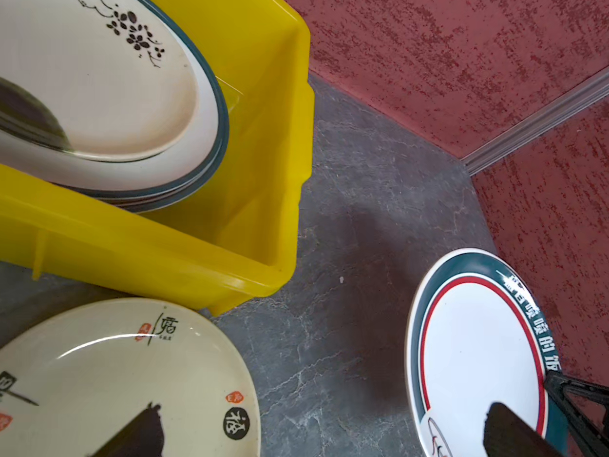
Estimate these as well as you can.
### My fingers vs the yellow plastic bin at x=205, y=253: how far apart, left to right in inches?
About 2.0 inches left.

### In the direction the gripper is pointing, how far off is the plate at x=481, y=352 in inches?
Around 5.6 inches to go.

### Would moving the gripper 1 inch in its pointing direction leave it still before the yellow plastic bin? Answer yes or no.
yes

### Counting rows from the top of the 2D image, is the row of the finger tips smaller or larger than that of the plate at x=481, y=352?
The row number is larger for the finger tips.

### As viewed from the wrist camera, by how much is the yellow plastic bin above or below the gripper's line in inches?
Nudge it 0.6 inches up.

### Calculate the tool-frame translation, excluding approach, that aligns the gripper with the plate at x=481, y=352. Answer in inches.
Shift 5.3 inches right and 4.6 inches down.

